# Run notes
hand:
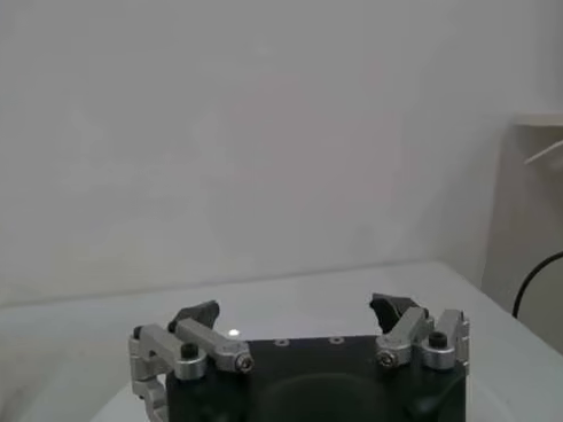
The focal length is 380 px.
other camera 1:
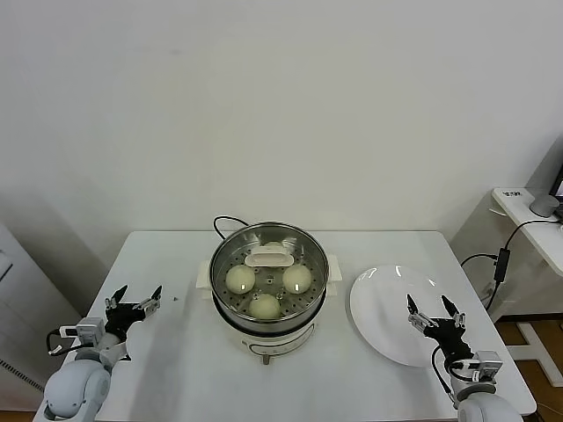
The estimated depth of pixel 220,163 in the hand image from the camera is 557 millimetres.
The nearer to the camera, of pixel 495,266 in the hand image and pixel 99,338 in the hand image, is pixel 99,338 in the hand image.
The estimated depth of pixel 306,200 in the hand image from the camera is 580 millimetres.
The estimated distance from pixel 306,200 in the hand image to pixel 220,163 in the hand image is 140 millimetres.
